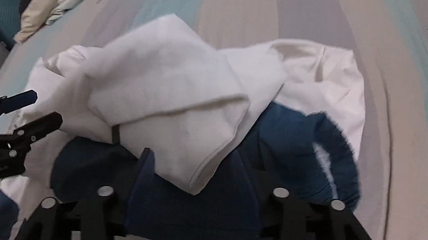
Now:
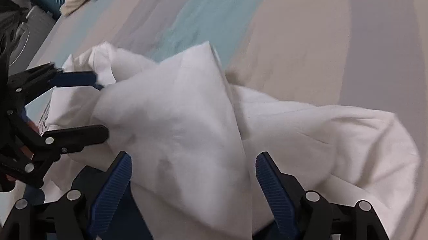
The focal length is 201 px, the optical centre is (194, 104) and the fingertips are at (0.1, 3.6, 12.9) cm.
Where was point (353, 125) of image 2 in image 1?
[294, 56]
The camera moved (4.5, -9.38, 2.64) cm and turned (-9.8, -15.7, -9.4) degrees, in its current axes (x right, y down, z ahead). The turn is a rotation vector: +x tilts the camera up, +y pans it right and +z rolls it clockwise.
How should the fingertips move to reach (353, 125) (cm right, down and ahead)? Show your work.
Same point in image 1: (294, 56)
Lens distortion: too large to triangulate
Depth by eye: about 14.6 cm
Right of the camera: about 15.2 cm
Down from the camera: about 2.0 cm
Offset = (right, down, depth) - fingertips = (15.2, 2.0, 14.6) - (0.1, 3.6, 12.9) = (15.1, -1.6, 1.7) cm
Is that point where the fingertips would close? no
